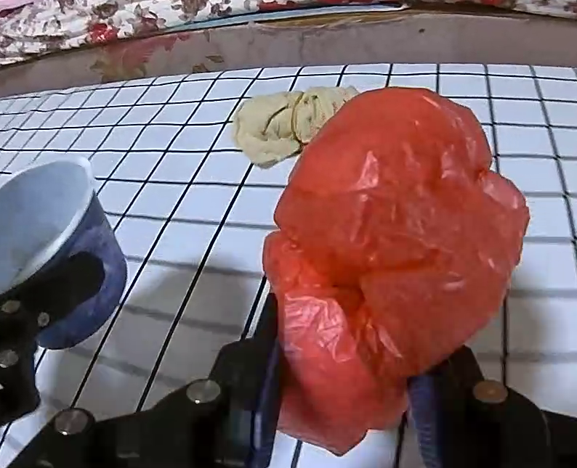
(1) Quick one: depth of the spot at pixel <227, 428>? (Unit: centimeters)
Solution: 7.9 centimeters
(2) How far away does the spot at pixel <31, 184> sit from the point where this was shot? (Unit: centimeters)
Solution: 19.7 centimeters
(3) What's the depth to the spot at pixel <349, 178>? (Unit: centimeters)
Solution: 9.6 centimeters
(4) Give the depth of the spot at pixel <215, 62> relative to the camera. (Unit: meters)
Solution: 0.516 meters
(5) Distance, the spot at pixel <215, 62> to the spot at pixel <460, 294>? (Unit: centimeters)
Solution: 50.1 centimeters
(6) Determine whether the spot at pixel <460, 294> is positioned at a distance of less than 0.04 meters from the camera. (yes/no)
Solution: no
